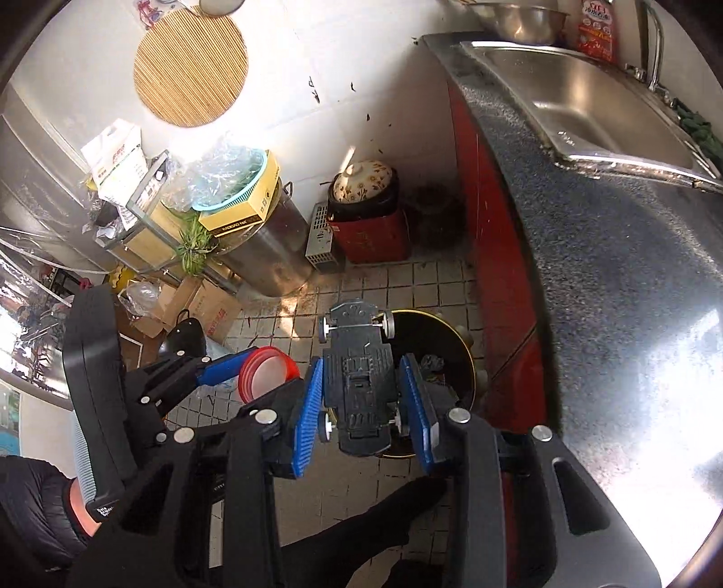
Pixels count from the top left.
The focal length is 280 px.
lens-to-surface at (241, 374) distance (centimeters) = 19.3
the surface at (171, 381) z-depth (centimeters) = 15.6
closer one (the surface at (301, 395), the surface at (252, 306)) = surface at (301, 395)
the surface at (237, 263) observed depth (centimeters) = 100.5
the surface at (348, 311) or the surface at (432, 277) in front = surface at (348, 311)
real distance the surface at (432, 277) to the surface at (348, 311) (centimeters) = 95.6
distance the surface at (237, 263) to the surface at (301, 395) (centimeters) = 104.4
